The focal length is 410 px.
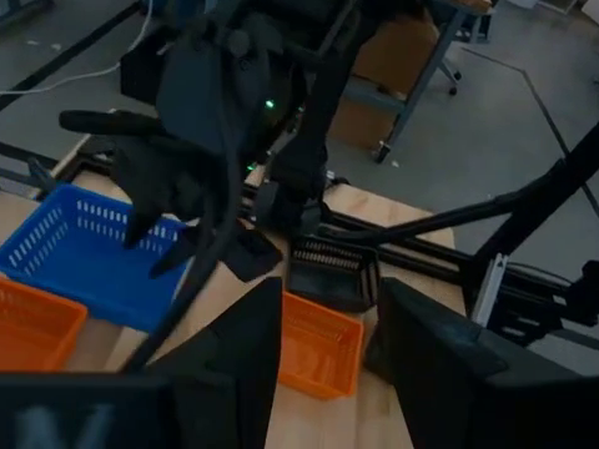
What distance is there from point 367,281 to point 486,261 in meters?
0.221

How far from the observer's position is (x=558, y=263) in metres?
2.441

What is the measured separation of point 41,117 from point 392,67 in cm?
187.0

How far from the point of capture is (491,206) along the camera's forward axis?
0.638 m

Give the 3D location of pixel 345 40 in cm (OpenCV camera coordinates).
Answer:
(3.0, -12.3, 27.1)

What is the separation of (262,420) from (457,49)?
5.186 metres

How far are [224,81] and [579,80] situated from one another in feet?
20.565

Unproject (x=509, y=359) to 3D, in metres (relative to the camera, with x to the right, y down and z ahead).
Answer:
(0.033, 0.021, 0.063)

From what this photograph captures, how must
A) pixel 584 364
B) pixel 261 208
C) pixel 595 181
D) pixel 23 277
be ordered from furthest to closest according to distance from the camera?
pixel 595 181 → pixel 584 364 → pixel 261 208 → pixel 23 277

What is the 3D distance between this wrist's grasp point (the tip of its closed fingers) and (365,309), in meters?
0.571

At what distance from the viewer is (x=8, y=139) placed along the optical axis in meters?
1.895

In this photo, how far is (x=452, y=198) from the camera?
250.8 centimetres

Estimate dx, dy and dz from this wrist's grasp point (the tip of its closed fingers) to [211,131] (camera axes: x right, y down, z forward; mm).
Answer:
(-58, -71, 111)

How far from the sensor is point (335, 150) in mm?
2495

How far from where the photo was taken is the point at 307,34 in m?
0.263

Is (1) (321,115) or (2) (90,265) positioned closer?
(2) (90,265)

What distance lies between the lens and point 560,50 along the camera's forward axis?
536.7 centimetres

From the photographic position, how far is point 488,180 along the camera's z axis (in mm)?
2785

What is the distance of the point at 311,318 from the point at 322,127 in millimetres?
279

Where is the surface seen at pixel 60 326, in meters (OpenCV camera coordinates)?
(-0.207, 0.088, 0.345)

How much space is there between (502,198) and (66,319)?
606 mm

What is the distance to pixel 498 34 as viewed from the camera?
5101 mm

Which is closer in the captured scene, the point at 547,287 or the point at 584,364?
the point at 547,287

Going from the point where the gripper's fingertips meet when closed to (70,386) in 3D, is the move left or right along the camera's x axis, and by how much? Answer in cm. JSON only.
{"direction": "left", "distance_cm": 3.0}

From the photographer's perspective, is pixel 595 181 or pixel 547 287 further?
pixel 595 181

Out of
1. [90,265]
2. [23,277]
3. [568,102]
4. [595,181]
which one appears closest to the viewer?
[23,277]

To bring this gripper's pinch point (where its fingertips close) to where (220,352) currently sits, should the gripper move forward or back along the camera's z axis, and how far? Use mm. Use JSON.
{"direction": "back", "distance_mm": 45}
